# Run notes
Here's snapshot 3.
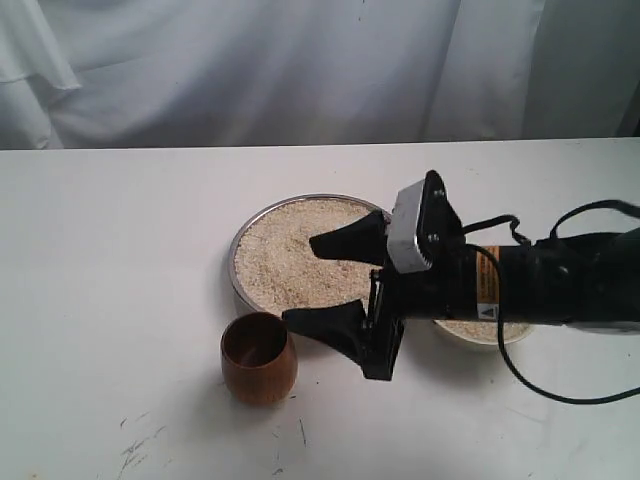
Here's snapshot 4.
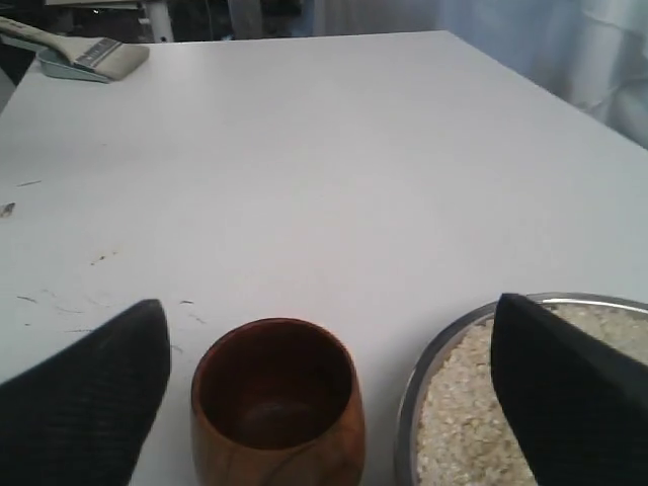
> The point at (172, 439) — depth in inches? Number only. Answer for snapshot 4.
10.4
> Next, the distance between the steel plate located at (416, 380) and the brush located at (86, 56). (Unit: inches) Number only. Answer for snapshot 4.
26.5
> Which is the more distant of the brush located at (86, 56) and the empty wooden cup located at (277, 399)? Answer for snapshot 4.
brush
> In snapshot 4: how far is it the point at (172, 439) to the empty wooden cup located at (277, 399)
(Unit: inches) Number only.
2.4
